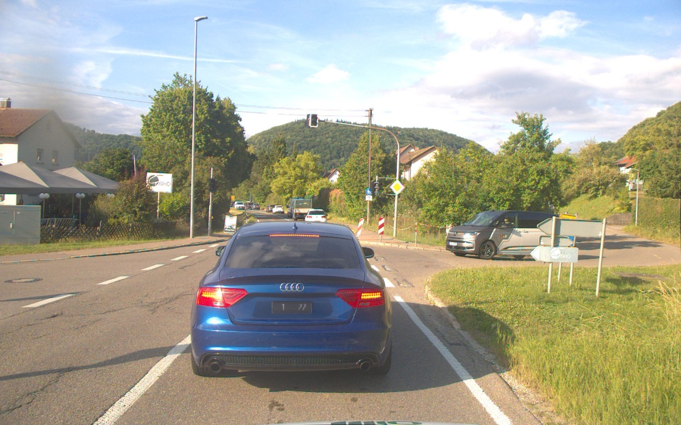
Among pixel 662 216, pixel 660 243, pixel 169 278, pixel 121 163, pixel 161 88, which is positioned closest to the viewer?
pixel 169 278

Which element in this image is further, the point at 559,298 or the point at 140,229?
the point at 140,229

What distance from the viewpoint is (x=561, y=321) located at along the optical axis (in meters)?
7.90

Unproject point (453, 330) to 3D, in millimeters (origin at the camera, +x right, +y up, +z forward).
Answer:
(1429, -1537, 7609)

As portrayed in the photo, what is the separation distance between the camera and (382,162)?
5526cm

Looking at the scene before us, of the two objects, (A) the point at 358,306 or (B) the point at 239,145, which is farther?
(B) the point at 239,145

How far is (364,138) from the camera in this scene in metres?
54.7

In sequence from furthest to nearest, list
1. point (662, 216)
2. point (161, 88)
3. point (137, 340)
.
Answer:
point (161, 88) → point (662, 216) → point (137, 340)

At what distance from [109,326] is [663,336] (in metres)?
6.89

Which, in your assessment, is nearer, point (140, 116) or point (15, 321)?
point (15, 321)

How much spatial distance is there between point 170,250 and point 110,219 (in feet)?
28.9

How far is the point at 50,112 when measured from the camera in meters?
51.2

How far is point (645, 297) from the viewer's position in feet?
39.4

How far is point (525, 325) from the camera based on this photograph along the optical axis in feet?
25.3

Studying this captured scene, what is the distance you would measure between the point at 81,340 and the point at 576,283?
10.5 m

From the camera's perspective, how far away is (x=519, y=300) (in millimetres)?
9830

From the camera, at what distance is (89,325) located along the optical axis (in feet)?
25.6

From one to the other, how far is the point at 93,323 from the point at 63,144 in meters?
51.6

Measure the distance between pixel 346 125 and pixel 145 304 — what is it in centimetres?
2270

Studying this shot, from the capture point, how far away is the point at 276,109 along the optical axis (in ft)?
159

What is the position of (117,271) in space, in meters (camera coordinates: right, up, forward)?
(-6.02, -1.58, 15.09)

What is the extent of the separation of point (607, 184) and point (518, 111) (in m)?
45.8

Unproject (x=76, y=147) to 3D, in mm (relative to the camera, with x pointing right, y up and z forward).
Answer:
(-26162, 5719, 55637)
